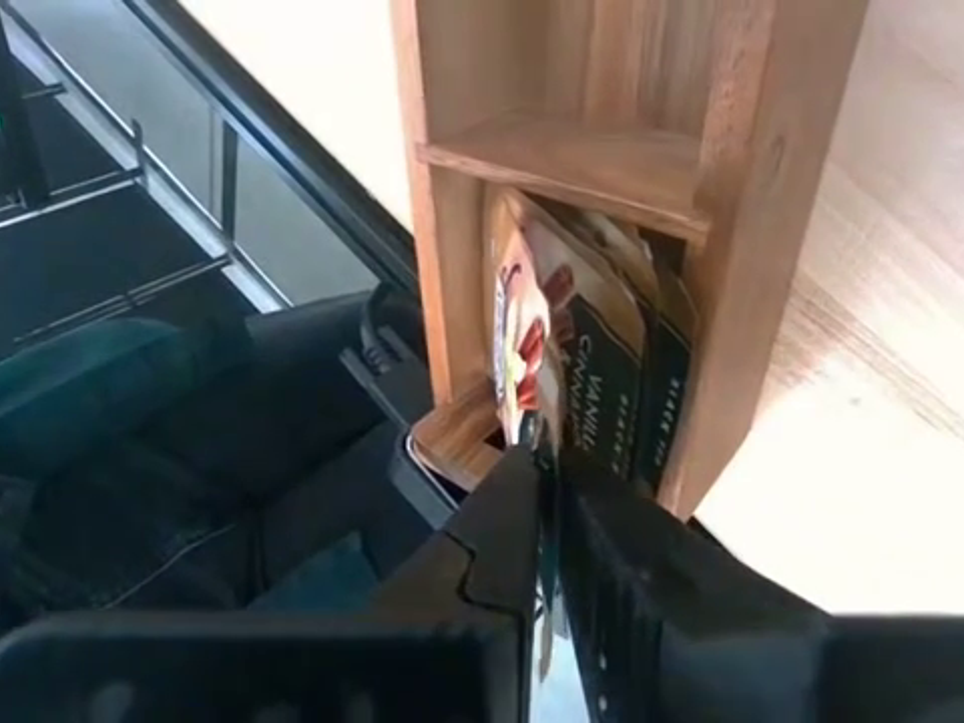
Input: camera view, up or down, to get the fingers pointed at the tray near x=736, y=242
Output: up
Input: Does the tray near x=736, y=242 lie on the left-hand or right-hand side of the gripper?
Output: right
Input: What forward advance puts the fingertips level with the dark sachet near x=625, y=412?
Output: 2cm
